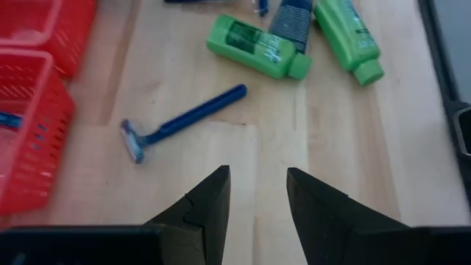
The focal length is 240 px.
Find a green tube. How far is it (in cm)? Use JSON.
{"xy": [239, 41], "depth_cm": 21.6}
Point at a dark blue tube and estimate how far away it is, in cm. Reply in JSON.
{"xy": [290, 26], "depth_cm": 24.2}
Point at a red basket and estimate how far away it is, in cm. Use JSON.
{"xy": [34, 99], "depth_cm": 15.3}
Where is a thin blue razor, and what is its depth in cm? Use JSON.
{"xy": [137, 142], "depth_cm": 19.5}
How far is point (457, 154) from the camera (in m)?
0.219
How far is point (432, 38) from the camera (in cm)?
26.2
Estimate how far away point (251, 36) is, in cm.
21.7
